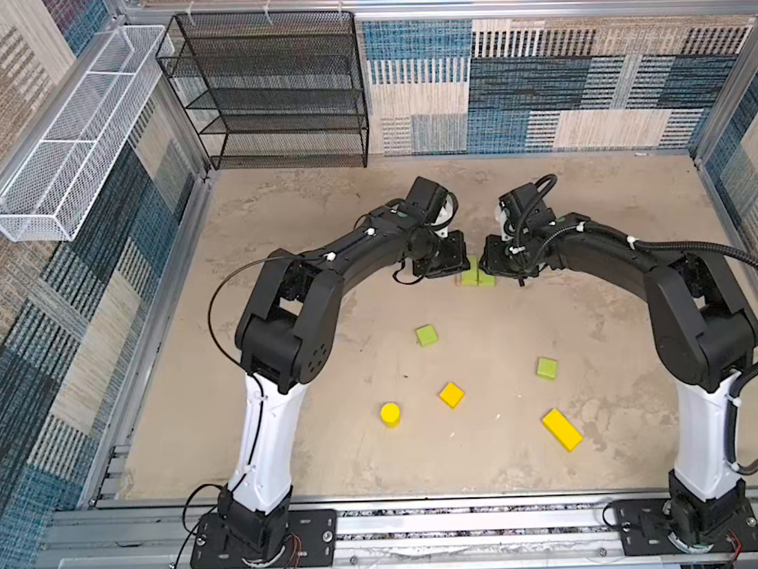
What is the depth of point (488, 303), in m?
0.992
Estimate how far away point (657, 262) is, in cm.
58.1
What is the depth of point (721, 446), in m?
0.606
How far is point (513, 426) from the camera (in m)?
0.850
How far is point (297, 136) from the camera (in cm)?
121.7
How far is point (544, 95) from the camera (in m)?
1.151
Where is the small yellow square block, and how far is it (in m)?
(451, 395), 0.872 m
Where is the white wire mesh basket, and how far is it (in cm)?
(62, 167), 75.3 cm
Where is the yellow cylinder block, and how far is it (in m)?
(392, 415), 0.832 m
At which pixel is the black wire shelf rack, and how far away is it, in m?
(260, 91), 1.126 m
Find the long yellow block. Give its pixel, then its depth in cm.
(555, 421), 84.6 cm
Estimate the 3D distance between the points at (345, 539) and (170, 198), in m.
0.773
